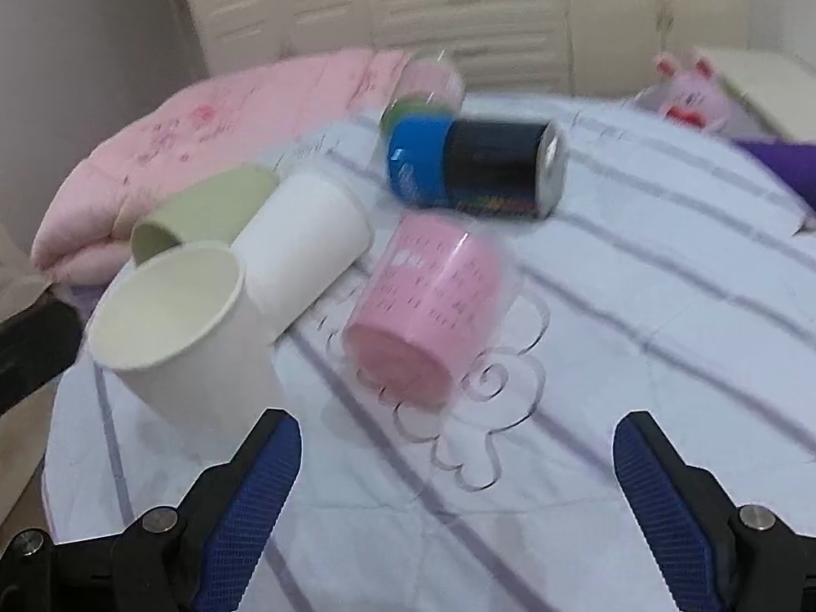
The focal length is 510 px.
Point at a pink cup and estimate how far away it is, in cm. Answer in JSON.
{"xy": [429, 308], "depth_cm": 20.2}
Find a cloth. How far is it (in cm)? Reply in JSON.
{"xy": [456, 607], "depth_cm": 15.1}
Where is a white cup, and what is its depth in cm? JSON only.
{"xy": [175, 361], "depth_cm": 15.0}
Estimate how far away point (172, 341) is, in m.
0.205
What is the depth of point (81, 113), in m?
2.140
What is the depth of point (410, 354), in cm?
19.9
